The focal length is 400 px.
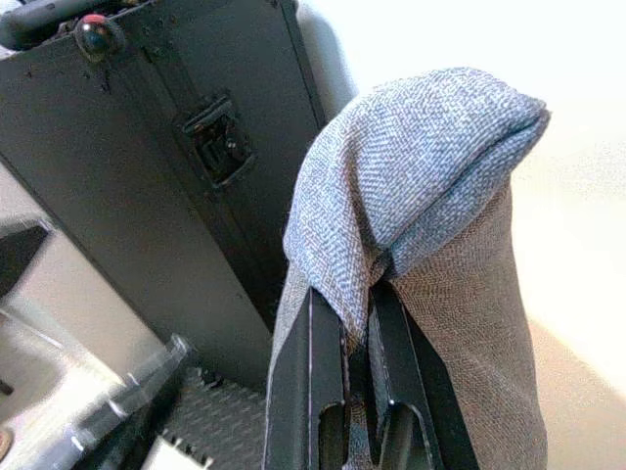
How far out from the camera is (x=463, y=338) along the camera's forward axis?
0.373ft

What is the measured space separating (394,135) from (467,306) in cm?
5.8

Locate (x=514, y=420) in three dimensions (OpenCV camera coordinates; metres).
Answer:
(0.059, 0.056, 0.115)

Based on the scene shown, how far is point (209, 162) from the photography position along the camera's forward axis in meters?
0.468

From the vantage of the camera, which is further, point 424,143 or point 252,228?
point 252,228

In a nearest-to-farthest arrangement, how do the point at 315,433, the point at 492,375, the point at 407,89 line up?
the point at 315,433 → the point at 407,89 → the point at 492,375

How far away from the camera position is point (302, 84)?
62.3cm

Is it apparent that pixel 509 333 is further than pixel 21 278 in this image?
No

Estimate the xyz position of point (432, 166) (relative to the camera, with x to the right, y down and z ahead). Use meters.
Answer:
(0.023, -0.012, 0.078)

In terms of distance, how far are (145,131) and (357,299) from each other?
394mm

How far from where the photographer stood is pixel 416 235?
0.087 meters

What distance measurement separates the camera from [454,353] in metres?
0.111

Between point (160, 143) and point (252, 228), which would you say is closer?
point (160, 143)

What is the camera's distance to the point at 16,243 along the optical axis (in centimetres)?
15.5

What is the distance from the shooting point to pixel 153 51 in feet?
1.287

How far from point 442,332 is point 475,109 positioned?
6.3 cm

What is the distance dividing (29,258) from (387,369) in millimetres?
160

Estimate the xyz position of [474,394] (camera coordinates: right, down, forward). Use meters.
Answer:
(0.046, 0.046, 0.111)

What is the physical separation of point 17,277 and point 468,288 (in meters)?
0.173

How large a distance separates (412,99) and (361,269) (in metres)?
0.037

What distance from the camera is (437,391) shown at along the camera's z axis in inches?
2.78

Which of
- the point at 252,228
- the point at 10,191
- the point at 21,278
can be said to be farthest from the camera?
the point at 10,191

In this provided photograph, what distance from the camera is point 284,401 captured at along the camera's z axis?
0.225 ft
